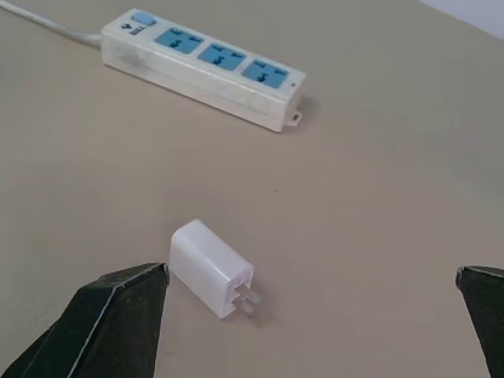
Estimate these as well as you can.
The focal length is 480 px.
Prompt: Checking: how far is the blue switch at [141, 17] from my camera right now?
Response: about 37.5cm

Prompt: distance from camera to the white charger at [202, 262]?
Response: about 23.3cm

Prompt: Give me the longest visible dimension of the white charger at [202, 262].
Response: about 5.9cm

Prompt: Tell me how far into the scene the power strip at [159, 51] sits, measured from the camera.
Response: about 35.2cm

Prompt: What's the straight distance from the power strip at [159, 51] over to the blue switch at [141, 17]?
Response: about 4.7cm

